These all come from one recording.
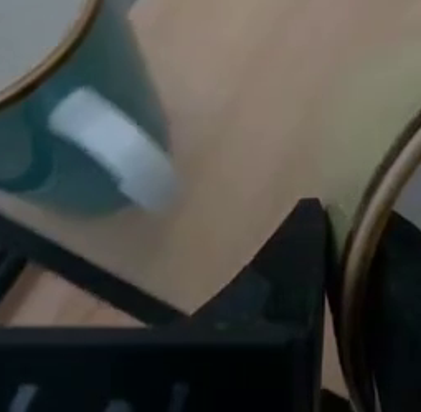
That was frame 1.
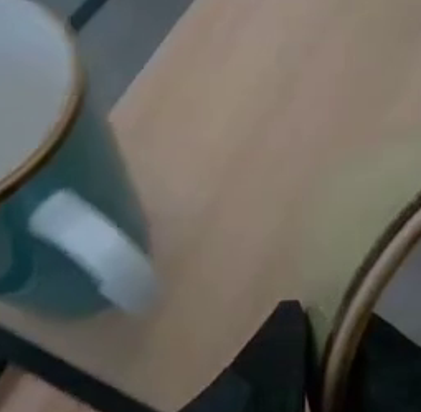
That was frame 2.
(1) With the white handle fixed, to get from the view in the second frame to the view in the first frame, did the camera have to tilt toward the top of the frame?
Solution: no
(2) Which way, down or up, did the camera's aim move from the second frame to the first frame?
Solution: down
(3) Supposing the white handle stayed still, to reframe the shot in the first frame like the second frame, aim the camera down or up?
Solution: up
